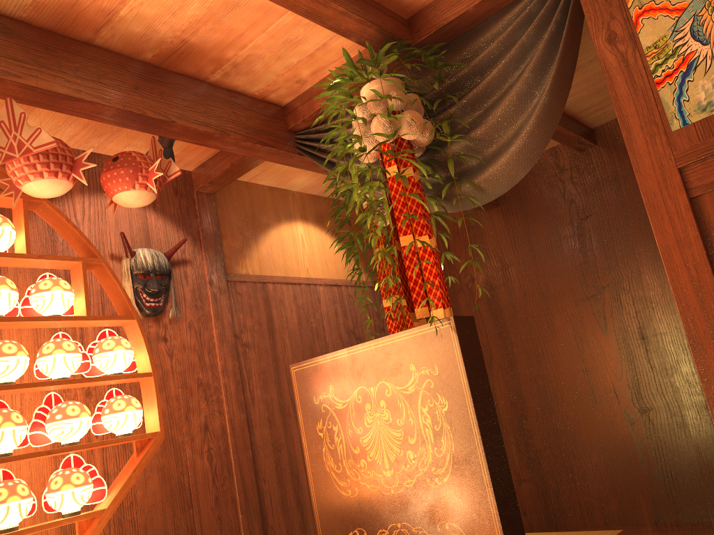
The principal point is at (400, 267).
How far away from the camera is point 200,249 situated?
11.2 feet

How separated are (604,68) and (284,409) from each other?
2.48 meters

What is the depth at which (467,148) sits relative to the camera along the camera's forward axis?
243cm

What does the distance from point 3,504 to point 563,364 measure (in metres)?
3.29

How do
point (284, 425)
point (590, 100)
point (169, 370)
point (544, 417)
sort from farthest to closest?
point (544, 417) → point (590, 100) → point (284, 425) → point (169, 370)

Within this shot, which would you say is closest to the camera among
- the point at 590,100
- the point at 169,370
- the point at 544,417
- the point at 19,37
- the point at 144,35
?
the point at 19,37

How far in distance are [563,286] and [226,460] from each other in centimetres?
243

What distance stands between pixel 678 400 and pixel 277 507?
2424mm

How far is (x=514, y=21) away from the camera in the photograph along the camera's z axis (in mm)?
2301

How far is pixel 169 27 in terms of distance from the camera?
2.33 meters

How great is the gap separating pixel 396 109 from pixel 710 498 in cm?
293

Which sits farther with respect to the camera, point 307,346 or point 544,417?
point 544,417

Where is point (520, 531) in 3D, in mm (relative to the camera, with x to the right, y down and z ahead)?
(398, 875, 2039)

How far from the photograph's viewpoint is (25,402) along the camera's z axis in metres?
2.53

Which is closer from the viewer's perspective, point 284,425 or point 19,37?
point 19,37

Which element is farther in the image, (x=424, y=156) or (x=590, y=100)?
(x=590, y=100)

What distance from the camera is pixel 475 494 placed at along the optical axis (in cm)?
201

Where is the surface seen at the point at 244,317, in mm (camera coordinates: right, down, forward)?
(-885, 283, 3502)

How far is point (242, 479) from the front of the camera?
3.17 m

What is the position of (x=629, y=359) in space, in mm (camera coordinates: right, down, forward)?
(1460, 582, 3915)

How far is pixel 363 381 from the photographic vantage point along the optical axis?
2.30m

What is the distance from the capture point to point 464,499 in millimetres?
2033

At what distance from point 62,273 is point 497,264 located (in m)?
2.86
